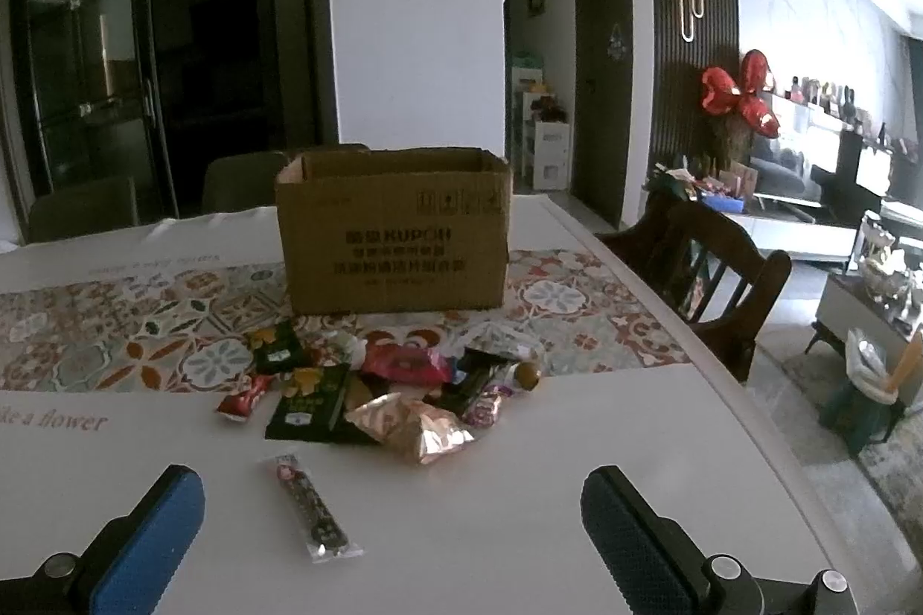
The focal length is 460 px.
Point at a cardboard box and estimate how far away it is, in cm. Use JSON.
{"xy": [376, 229], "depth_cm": 44.2}
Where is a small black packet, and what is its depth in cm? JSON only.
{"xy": [276, 347], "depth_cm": 42.4}
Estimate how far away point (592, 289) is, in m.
0.53
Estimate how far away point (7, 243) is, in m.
1.60
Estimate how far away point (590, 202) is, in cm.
324.5
